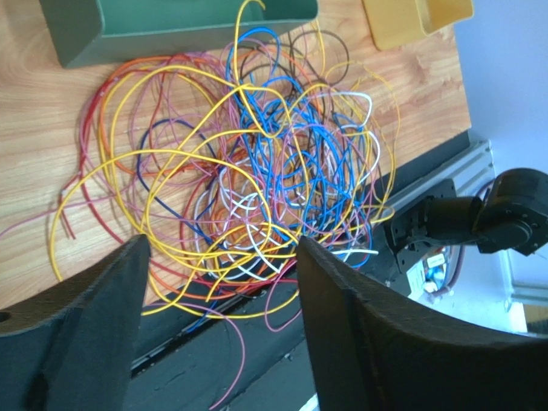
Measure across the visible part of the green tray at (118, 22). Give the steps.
True size ≈ 18.6 cm
Edges: (46, 21), (306, 21)
Apparent size = 306 − 46 = 260 px
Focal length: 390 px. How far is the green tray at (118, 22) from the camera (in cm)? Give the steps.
Distance from the camera = focal length × true size ÷ apparent size = 390 × 18.6 ÷ 260 = 27.9 cm
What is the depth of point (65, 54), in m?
0.23
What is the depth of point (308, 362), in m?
0.36
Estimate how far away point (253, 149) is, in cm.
32.6
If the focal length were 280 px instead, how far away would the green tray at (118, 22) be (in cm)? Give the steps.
Distance from the camera = focal length × true size ÷ apparent size = 280 × 18.6 ÷ 260 = 20.0 cm
